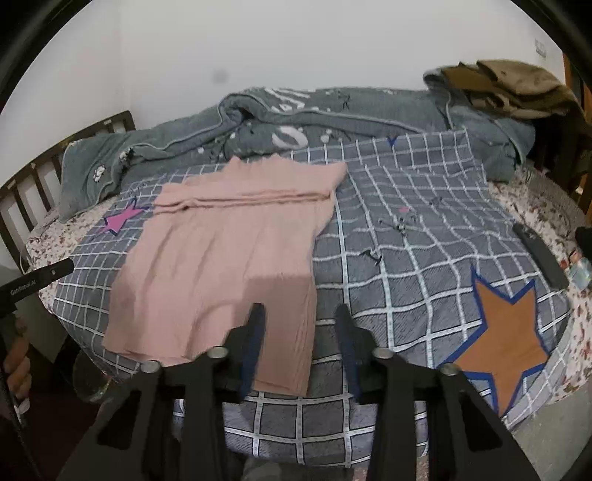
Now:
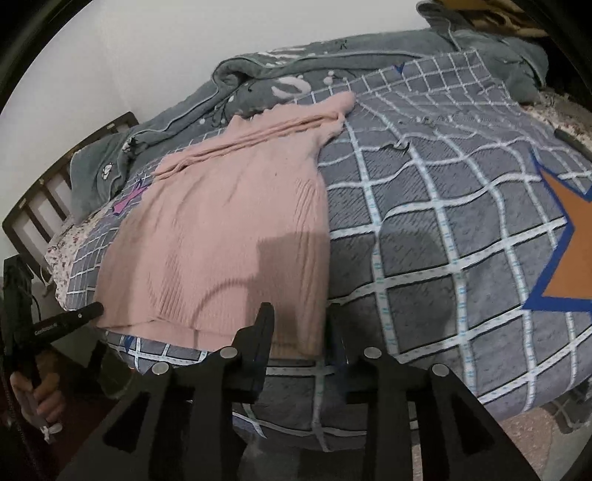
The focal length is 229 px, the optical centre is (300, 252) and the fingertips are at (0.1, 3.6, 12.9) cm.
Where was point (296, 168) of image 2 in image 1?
[291, 251]
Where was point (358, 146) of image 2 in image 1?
[344, 248]
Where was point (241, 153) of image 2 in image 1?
[241, 211]
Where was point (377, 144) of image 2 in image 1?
[359, 249]
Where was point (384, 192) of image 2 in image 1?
[357, 294]
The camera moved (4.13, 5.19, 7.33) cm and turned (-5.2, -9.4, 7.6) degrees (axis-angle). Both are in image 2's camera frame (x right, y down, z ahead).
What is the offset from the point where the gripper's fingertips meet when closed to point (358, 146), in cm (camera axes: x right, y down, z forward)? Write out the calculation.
Match in image 1: (344, 248)
Lens distortion: too large to triangulate
Depth ≈ 17.9 cm
Right of the camera ≈ 5.0 cm
Down from the camera ≈ -9.1 cm
From the fingertips = (right, down, depth) − fingertips = (5.0, -9.1, 17.9) − (0.1, 3.6, 12.9) = (4.9, -12.7, 5.0) cm
Between the fingers? no
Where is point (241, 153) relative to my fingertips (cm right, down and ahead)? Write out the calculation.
Match in image 1: (241, 211)
Lens distortion: too large to triangulate
Depth ≈ 27.3 cm
Right of the camera ≈ -7.8 cm
Down from the camera ≈ -12.9 cm
From the fingertips = (right, down, depth) − fingertips = (-7.8, -12.9, 27.3) − (0.1, 3.6, 12.9) = (-7.9, -16.5, 14.4) cm
Between the fingers? no
